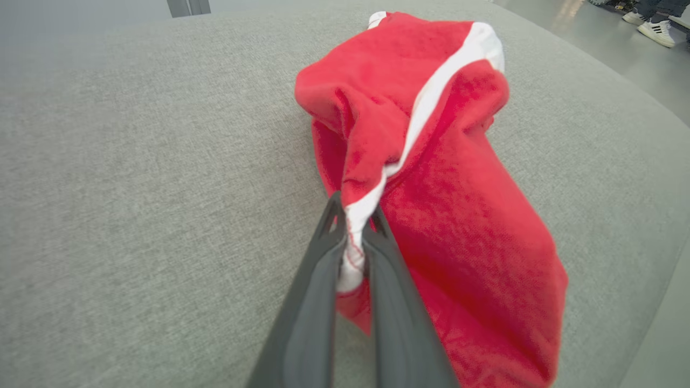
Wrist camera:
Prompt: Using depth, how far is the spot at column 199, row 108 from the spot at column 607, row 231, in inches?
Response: about 12.1 inches

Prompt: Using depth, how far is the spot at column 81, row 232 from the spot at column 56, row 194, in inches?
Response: about 1.2 inches

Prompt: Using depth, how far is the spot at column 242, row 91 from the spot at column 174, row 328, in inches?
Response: about 6.2 inches

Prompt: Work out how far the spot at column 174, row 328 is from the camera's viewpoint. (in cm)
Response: about 10.7 centimeters

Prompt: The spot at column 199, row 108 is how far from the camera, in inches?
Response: about 7.0 inches

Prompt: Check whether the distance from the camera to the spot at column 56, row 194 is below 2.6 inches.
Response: no

